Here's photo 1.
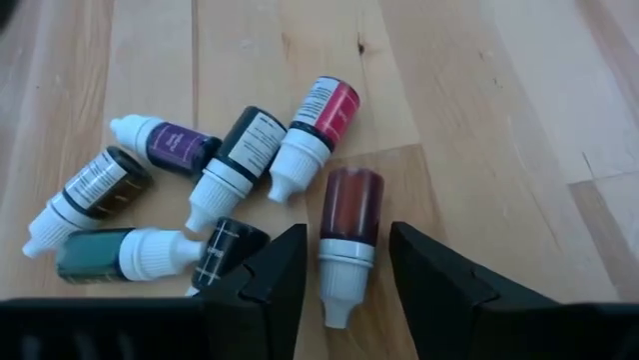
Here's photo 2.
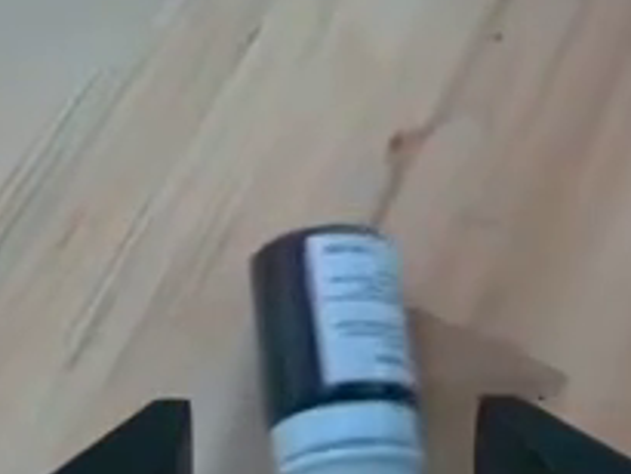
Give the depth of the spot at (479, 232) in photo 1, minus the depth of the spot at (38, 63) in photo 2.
-5.4 centimeters

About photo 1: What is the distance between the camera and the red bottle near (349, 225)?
about 9.9 centimeters

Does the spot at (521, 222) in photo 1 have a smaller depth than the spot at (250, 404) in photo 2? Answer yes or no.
yes

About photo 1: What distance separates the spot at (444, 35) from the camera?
about 13.6 centimeters

